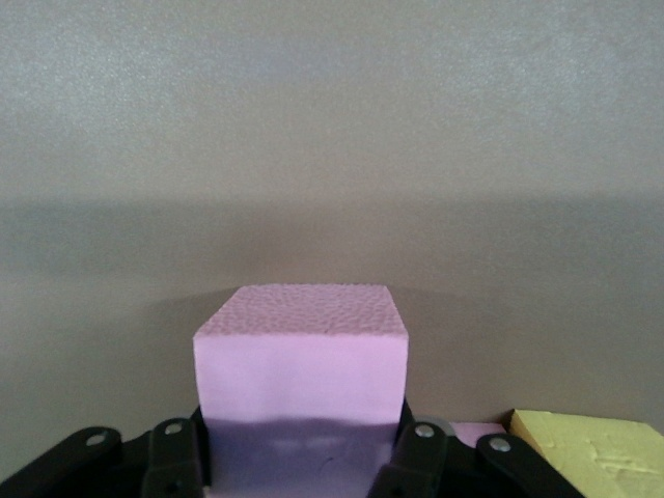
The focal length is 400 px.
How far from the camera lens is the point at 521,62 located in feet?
0.473

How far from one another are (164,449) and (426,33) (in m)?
0.155

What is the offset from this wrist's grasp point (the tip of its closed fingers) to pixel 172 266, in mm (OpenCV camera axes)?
(-57, -57, 1)

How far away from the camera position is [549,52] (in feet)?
0.469

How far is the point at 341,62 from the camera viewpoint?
0.145 metres

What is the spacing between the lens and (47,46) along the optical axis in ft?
0.474

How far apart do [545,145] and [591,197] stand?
0.029m

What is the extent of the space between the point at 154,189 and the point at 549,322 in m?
0.171

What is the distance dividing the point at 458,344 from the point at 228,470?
0.104 metres

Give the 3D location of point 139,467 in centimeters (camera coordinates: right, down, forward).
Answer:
(-5.1, 5.6, 10.4)

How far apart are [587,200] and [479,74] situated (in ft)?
0.214

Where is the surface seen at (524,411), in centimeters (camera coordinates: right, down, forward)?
(8.5, 7.1, 18.0)

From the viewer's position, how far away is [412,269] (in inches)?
6.47

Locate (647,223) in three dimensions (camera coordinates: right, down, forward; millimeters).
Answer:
(124, -12, 158)

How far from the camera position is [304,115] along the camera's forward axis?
15.0 centimetres

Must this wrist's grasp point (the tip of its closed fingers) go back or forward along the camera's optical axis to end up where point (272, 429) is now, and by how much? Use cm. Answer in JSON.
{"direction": "back", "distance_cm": 5.2}

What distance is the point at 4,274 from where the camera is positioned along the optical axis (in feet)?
0.547

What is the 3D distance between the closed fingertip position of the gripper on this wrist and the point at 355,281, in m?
0.054

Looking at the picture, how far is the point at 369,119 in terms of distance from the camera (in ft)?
0.492

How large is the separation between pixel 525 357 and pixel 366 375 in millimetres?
99

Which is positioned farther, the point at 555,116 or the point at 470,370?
the point at 470,370

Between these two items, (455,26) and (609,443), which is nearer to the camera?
(455,26)

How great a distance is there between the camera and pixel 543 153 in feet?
0.498

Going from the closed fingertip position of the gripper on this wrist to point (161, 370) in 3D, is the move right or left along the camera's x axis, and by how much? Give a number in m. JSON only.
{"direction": "left", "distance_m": 0.067}
